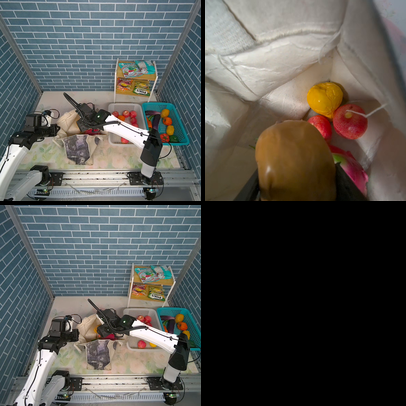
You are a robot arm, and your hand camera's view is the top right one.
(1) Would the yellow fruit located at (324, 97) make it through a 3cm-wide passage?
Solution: No.
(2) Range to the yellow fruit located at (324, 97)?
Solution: The yellow fruit located at (324, 97) sits about 21.8cm away.
